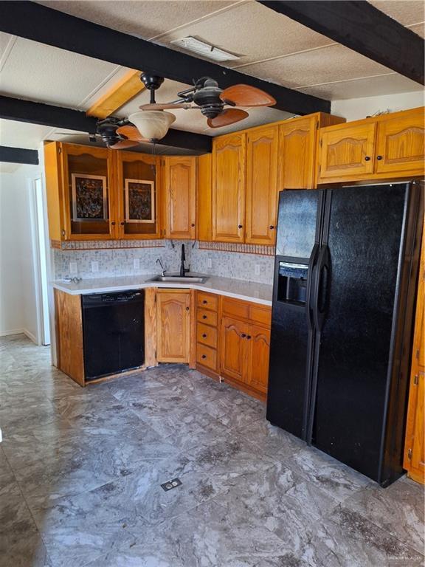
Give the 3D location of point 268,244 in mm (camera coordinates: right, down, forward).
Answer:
(494, -346, 3367)

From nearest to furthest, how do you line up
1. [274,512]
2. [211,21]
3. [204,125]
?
[211,21] < [274,512] < [204,125]

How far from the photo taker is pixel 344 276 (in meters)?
2.36

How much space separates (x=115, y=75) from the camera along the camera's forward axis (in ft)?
7.77

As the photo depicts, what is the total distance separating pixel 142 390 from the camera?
3.60m

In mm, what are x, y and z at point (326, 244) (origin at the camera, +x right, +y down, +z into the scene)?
(718, -244, 2422)

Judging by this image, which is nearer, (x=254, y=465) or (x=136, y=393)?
(x=254, y=465)

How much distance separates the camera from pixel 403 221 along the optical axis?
6.83 feet

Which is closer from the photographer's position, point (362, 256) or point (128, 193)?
point (362, 256)

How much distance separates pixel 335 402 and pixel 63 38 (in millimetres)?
2482

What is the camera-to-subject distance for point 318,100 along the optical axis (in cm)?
291

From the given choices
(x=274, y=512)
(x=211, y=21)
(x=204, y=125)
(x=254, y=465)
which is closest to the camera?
(x=211, y=21)

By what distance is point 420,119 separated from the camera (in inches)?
89.4

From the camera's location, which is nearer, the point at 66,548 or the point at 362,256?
the point at 66,548

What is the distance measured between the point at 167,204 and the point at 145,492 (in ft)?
9.58

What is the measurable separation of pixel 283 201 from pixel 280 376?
1.26 m

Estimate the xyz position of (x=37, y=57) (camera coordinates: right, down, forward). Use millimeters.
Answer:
(-959, -1234, 2105)

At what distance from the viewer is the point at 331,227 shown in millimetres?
2391

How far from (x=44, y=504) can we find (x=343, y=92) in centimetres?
326

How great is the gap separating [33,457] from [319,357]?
2.02 meters

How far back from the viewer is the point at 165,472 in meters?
2.42

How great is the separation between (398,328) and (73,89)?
2.57 meters

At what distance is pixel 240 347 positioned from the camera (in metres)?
3.51
